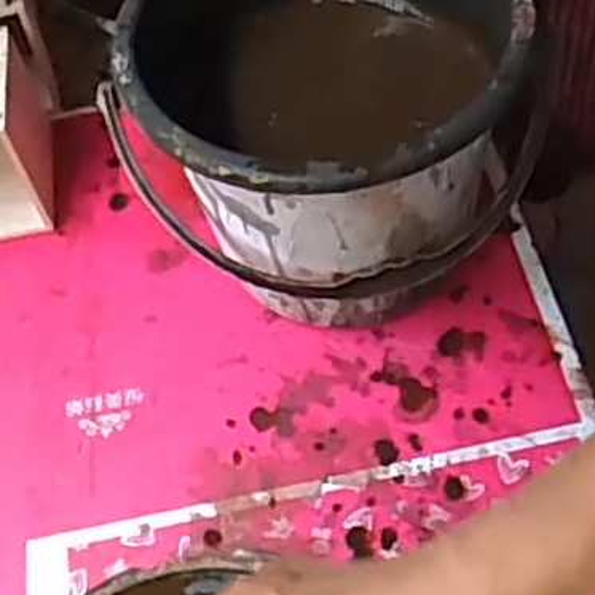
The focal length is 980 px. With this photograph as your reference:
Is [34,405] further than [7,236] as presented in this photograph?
No

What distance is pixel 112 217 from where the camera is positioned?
851 mm

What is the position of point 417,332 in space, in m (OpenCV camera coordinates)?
(0.093, 0.027, 0.757)

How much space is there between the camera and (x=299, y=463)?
2.339 feet

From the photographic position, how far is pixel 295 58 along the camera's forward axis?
68.3 centimetres

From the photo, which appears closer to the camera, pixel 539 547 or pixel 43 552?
pixel 539 547

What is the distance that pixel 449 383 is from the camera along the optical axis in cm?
73.0

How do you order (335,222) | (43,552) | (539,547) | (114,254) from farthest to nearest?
(114,254) > (43,552) > (335,222) > (539,547)

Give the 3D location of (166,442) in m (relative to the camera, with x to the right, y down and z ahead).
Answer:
(-0.096, 0.106, 0.732)

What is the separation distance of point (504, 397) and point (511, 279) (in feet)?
0.33

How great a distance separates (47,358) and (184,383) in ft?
0.37

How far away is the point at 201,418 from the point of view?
29.09 inches

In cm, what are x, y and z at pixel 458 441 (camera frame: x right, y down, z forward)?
(11.6, 10.3, 70.8)

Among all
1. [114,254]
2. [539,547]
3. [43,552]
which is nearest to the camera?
[539,547]

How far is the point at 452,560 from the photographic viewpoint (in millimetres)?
367

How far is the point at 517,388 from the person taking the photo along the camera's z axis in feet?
2.37

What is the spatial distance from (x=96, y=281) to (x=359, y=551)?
31.2 cm

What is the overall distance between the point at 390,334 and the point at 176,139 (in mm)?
263

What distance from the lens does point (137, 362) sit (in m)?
0.77

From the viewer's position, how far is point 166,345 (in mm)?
776

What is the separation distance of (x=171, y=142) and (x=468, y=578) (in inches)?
12.61

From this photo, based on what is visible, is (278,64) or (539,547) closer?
(539,547)

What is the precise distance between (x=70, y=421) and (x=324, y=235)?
25.8 centimetres
